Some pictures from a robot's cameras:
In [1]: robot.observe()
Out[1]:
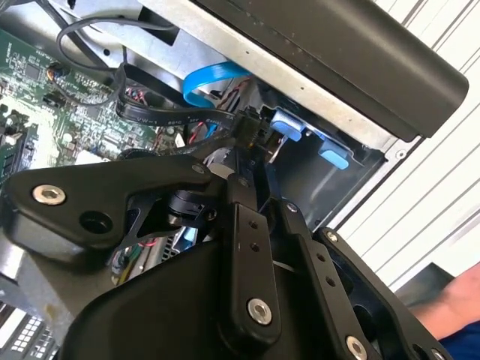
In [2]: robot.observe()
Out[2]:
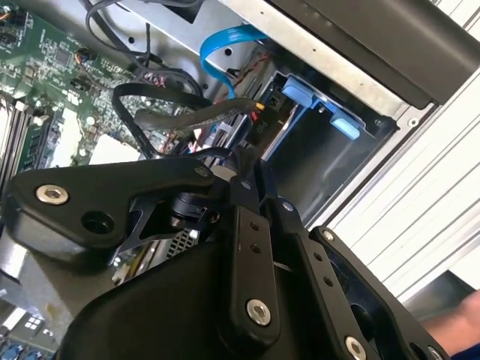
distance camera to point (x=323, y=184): 201 millimetres
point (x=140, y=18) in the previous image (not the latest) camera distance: 175 millimetres
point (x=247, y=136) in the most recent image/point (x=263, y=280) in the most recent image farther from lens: point (x=247, y=136) in the most recent image
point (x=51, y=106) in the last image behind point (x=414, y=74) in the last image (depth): 175 millimetres
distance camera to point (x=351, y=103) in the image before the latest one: 132 millimetres
